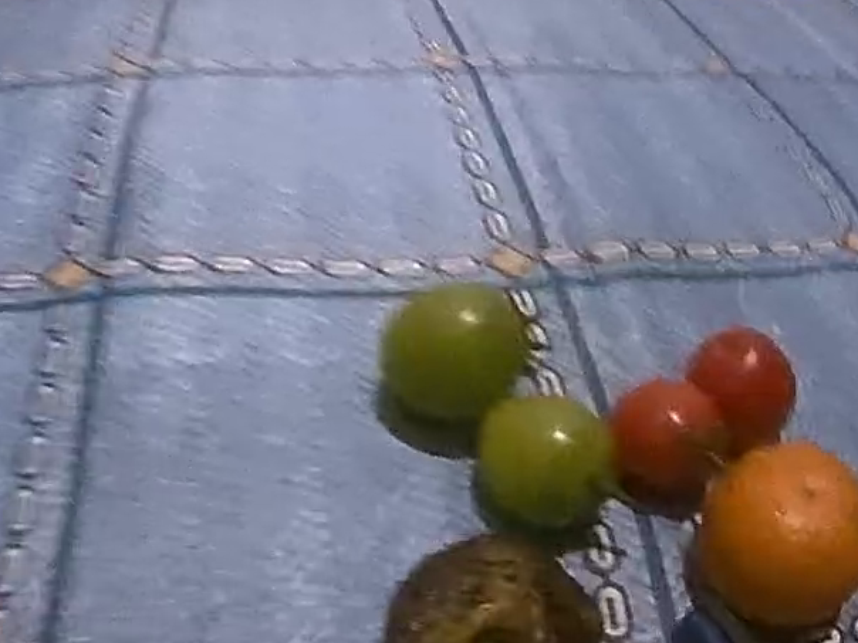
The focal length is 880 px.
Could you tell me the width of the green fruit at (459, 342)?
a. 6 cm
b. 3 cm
b
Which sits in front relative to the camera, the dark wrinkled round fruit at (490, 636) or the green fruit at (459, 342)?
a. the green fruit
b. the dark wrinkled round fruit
b
